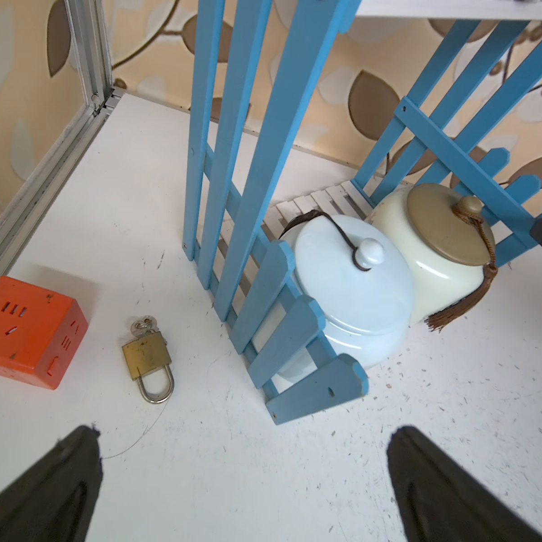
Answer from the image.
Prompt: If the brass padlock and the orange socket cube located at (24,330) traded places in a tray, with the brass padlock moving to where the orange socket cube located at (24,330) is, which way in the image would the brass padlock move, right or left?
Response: left

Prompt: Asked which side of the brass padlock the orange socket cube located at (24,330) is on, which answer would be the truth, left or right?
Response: left

